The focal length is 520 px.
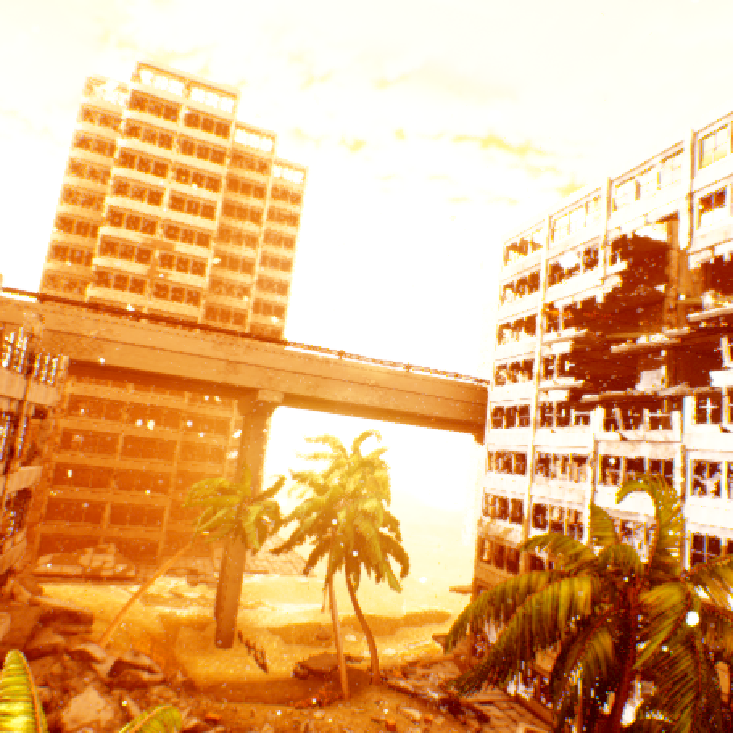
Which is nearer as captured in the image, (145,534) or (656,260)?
(656,260)

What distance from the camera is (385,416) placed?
4397 cm

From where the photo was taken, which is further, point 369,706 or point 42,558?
point 42,558

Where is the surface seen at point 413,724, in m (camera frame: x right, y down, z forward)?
(2.20, 16.92, 23.91)

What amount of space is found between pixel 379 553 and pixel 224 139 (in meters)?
44.5

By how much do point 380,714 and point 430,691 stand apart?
403cm

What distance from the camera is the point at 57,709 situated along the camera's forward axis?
1982 cm

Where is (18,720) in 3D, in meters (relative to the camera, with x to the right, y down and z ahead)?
(-4.91, 5.01, 7.12)

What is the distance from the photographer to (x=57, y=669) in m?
21.9

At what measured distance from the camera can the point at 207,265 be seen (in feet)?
168

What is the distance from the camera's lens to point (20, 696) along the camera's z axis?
7279 mm

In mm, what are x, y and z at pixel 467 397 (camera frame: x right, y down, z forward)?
(7756, 2392, 39425)

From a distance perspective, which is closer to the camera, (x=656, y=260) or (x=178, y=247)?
(x=656, y=260)

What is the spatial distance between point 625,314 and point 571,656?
1129 inches

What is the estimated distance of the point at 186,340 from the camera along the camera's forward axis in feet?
107

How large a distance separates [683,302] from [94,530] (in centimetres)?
4834

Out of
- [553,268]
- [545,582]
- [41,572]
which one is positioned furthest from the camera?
[41,572]

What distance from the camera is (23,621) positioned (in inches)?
939

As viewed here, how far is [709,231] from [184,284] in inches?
1678

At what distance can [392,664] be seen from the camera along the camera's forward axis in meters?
34.2

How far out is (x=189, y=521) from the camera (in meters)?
52.3

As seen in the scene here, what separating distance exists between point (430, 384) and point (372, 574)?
29.1 metres

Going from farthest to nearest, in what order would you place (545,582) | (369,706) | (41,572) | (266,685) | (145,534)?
(145,534) → (41,572) → (266,685) → (369,706) → (545,582)
